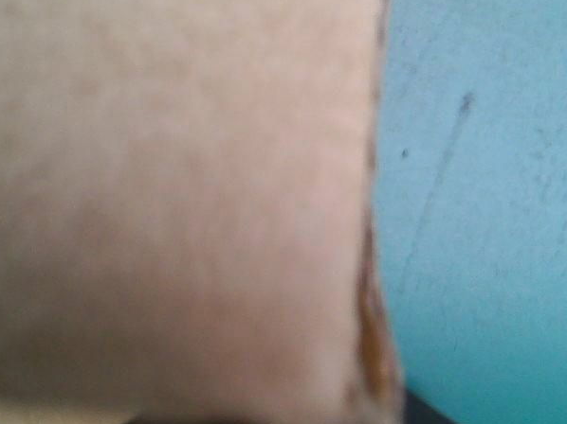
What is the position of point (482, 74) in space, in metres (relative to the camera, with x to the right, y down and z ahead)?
(0.089, -0.062, 0.210)

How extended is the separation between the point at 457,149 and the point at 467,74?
1.32 inches

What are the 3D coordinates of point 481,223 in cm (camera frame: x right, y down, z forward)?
(9.4, 0.6, 22.5)

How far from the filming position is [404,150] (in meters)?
0.217

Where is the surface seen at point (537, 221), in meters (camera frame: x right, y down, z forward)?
(0.120, 0.005, 0.225)

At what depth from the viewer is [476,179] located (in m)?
0.220

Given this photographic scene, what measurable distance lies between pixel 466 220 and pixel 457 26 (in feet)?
0.290

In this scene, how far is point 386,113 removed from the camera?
21.3cm

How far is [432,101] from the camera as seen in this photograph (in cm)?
21.2

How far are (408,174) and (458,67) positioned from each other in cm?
5.2

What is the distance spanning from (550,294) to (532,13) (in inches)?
5.20

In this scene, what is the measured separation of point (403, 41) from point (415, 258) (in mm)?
102

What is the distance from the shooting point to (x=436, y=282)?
0.759 feet

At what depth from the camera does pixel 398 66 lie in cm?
20.9

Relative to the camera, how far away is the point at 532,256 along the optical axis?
22.9 cm

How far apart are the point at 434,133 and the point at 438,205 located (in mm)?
34

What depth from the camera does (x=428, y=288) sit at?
0.761 ft

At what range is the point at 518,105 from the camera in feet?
0.700
